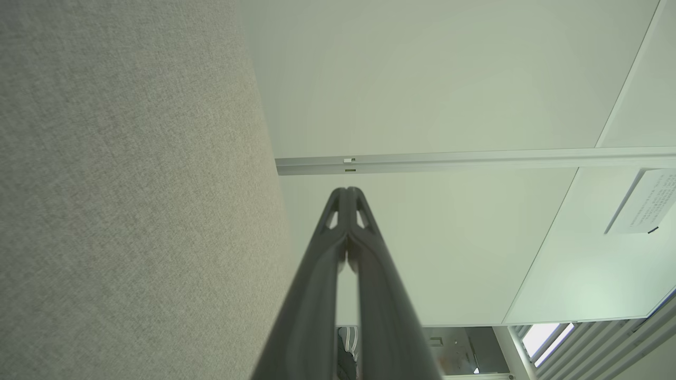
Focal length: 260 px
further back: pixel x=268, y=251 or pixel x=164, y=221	pixel x=268, y=251
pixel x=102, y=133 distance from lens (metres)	0.138
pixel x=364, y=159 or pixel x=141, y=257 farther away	pixel x=364, y=159
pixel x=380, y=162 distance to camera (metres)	0.746
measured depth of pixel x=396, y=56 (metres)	0.578
